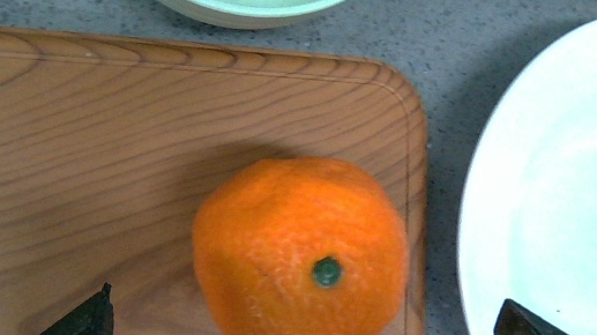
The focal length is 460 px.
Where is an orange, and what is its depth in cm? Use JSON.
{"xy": [299, 261], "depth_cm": 13.0}
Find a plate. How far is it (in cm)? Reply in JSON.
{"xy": [561, 199], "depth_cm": 23.6}
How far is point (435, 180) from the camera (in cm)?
23.0
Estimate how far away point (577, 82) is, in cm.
21.5
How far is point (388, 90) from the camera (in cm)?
21.2
